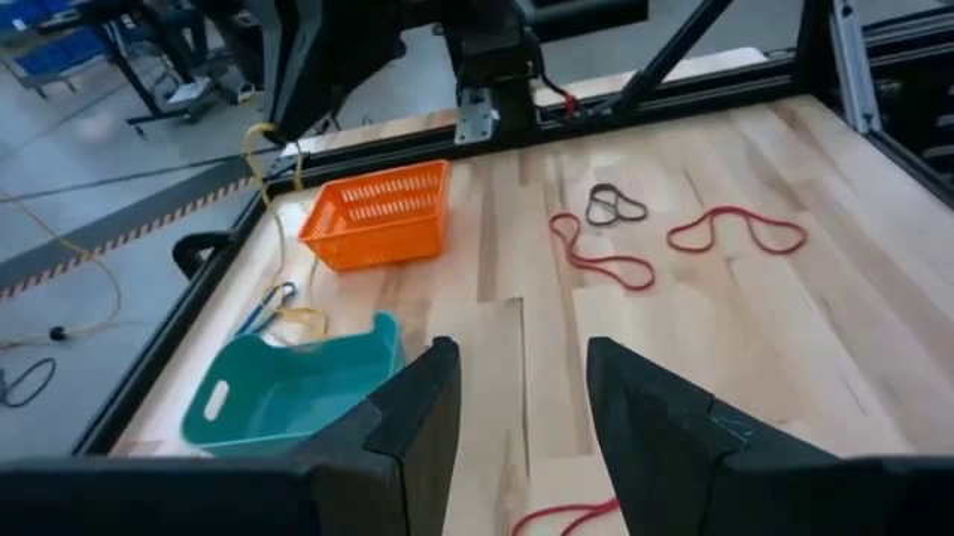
> Which way do you shift the gripper sideways to narrow the gap between it and the orange basket at pixel column 403, row 235?
left
> Along the image's horizontal axis, which side of the teal basket at pixel column 289, row 387 do the jaws fall on?
right
> To reach the teal basket at pixel column 289, row 387 in this image, which way should the orange basket at pixel column 403, row 235 go vertically?
down
